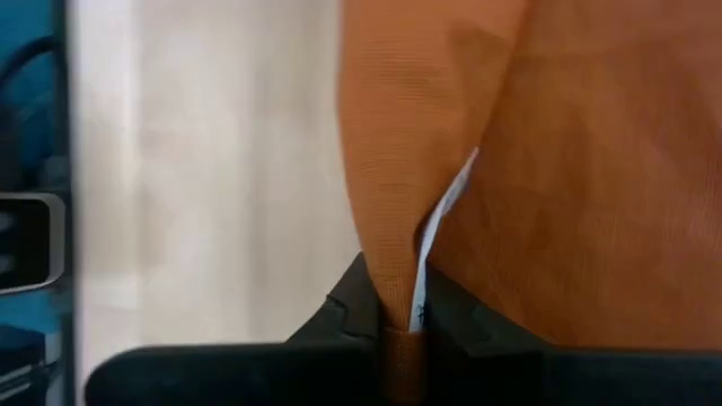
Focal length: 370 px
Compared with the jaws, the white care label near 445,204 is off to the right.
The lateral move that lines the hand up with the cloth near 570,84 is 1.7 inches right.
